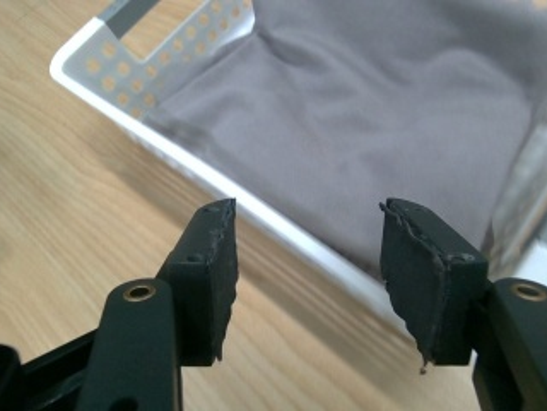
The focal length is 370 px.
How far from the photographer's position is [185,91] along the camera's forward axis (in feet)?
0.817

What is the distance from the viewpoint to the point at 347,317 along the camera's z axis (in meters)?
0.191

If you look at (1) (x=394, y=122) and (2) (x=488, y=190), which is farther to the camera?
(1) (x=394, y=122)

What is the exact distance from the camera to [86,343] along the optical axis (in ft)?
0.216

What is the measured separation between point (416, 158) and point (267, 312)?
0.113m

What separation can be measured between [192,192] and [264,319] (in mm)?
97

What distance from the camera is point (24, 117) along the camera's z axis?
326 mm

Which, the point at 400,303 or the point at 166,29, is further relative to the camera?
the point at 166,29

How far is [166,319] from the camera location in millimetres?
61

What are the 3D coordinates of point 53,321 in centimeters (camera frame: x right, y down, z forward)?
(-13.7, 7.2, 23.2)

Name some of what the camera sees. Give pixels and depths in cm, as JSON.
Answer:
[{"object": "cloth", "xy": [380, 112], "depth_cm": 21.0}]

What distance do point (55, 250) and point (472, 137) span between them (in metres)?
0.267

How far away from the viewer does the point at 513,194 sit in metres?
0.197

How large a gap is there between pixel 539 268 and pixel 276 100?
16.5 centimetres

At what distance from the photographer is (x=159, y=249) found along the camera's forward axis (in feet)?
0.774

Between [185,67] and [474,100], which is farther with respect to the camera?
[185,67]

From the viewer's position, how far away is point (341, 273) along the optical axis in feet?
0.413

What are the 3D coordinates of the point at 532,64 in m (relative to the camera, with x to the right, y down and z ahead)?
(0.130, -0.071, 0.183)
